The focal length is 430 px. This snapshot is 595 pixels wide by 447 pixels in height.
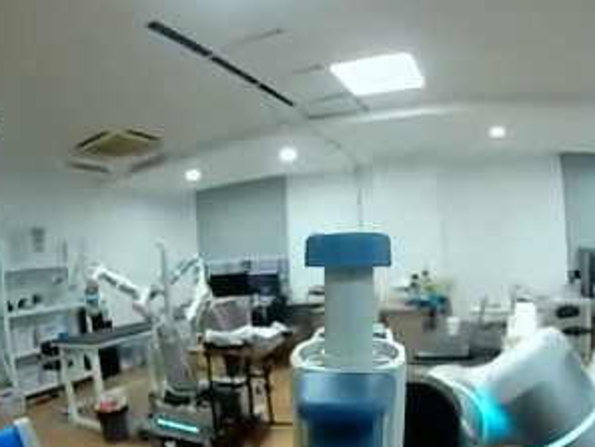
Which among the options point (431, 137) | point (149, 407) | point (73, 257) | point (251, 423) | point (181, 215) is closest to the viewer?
point (251, 423)

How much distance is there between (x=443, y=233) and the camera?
5029 mm

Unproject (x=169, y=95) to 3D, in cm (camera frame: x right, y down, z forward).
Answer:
(-103.2, -106.8, 323.8)

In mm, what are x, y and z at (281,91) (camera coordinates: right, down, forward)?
(-150, -1111, 3440)

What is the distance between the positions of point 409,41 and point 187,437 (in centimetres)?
302.2

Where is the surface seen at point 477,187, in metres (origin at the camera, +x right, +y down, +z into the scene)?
(2.179, -0.515, 4.917)

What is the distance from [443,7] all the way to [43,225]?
4638 millimetres

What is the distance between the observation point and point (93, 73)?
261.9cm

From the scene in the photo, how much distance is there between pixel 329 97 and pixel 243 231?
3.137 meters

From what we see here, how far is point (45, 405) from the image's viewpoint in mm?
3580

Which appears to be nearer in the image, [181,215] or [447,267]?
[447,267]

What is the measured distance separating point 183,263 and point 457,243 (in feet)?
10.551

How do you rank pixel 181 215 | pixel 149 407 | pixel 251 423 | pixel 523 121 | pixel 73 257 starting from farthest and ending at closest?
pixel 181 215 → pixel 73 257 → pixel 523 121 → pixel 149 407 → pixel 251 423

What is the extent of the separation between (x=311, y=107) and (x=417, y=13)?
1.698m

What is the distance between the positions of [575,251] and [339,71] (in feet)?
11.852

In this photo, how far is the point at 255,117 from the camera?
13.113ft

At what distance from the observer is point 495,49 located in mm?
2565

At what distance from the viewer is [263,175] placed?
602.0cm

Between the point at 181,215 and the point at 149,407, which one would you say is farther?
the point at 181,215

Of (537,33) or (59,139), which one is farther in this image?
(59,139)

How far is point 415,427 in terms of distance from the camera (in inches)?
9.41

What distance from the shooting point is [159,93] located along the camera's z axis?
10.400 ft

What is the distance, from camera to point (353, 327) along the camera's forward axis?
0.290 feet
